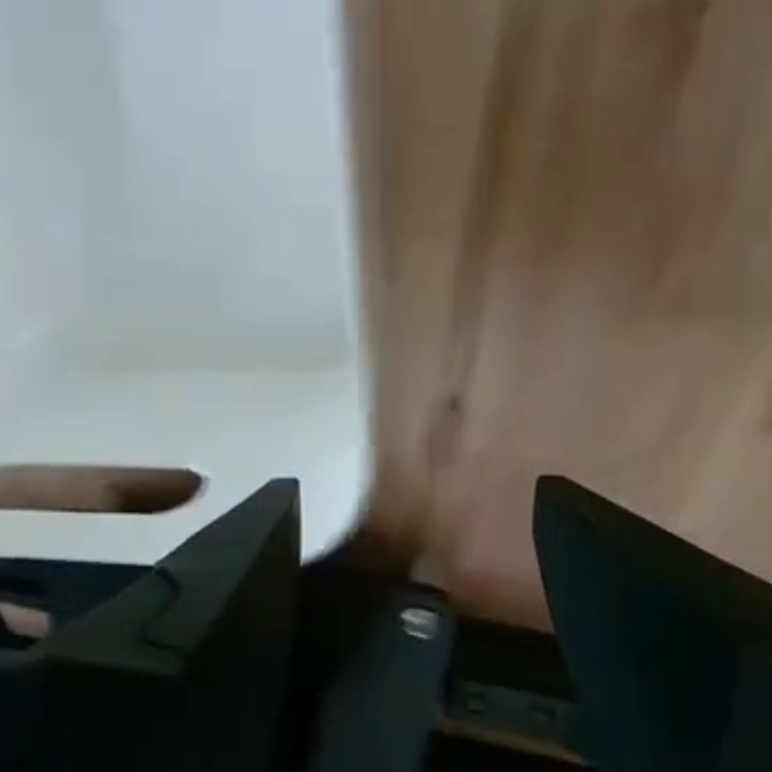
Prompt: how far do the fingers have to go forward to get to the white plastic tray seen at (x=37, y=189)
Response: 10.5cm forward.

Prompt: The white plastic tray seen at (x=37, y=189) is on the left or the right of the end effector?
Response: Left, as far as I can tell.

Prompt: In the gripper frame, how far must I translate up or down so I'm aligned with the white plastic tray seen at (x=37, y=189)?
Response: Shift 4.2cm up.

